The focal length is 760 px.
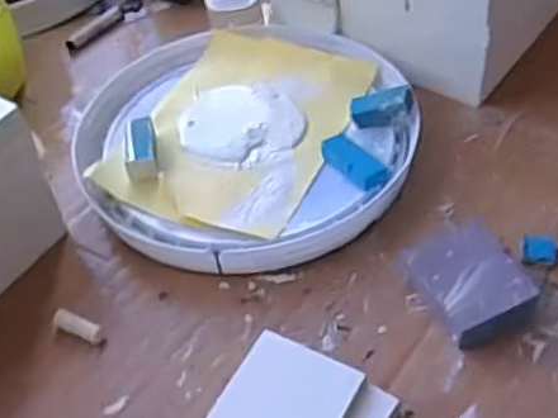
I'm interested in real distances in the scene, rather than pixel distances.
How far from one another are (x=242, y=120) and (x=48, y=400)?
11.89 inches

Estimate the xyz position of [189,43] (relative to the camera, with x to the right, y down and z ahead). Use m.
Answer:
(-0.093, -0.172, 0.793)

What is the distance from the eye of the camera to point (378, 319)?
1.888 ft

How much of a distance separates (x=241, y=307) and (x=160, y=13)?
0.46 meters

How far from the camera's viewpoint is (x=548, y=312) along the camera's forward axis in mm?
568

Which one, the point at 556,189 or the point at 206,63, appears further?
the point at 206,63

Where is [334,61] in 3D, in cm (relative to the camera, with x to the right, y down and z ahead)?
(5.5, -14.8, 76.0)

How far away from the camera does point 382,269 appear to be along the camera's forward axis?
1.991 ft

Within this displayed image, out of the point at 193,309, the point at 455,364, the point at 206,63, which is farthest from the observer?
the point at 206,63

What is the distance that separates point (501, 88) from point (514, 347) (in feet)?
0.99

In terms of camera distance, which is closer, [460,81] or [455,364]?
[455,364]

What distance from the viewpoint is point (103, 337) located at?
59.4cm

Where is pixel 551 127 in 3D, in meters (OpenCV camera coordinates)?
(0.258, -0.078, 0.710)

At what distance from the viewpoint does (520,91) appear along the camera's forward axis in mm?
741

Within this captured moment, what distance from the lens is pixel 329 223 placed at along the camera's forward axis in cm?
61.1

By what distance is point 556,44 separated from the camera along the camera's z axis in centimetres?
78.7

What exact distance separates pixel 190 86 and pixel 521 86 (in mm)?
330

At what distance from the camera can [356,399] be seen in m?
0.51

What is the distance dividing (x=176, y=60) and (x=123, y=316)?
0.29 metres

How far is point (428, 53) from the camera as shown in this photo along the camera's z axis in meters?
0.73

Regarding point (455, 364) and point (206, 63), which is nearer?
point (455, 364)

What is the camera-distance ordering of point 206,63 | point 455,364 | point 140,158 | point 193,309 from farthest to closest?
point 206,63, point 140,158, point 193,309, point 455,364

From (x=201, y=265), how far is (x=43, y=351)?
13.9 centimetres
